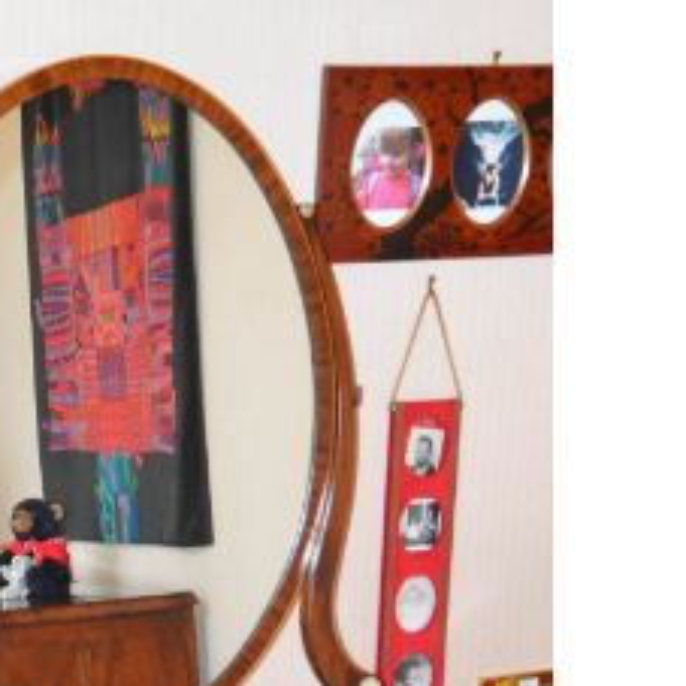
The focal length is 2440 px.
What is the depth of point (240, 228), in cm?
149.6
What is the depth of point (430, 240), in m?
1.670
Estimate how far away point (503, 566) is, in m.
1.752
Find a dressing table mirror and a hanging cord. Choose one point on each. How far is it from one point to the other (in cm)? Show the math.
Dressing table mirror: at (161, 611), depth: about 149.5 cm
Hanging cord: at (415, 333), depth: about 167.2 cm
Gap across the image: about 25.8 cm
Depth gap = 167.2 - 149.5 = 17.7 cm
Distance = sqrt(gap across the image^2 + depth gap^2) = sqrt(25.8^2 + 17.7^2) = 31.3 cm
